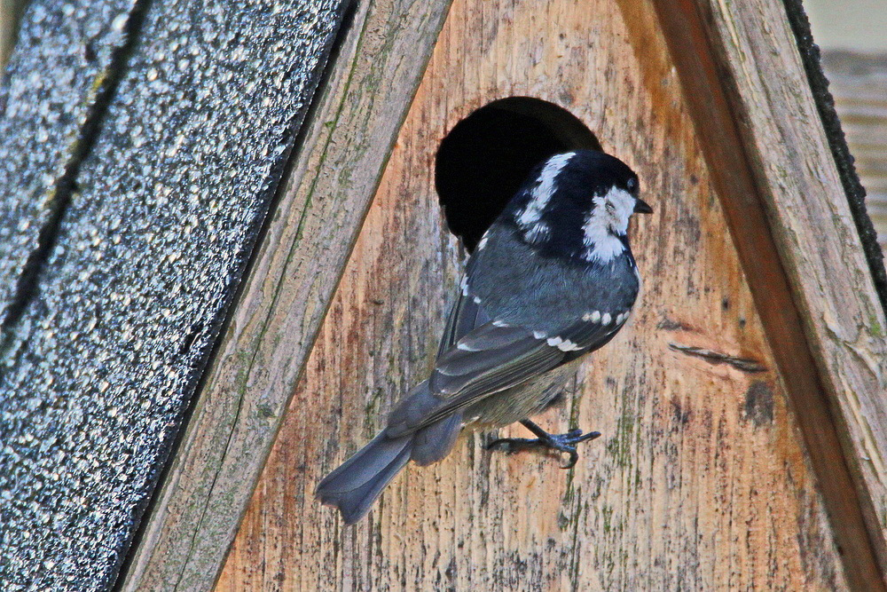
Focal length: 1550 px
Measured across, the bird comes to 4.0 centimeters.
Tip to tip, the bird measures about 8.8 centimeters.
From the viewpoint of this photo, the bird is 30.8 centimeters away.
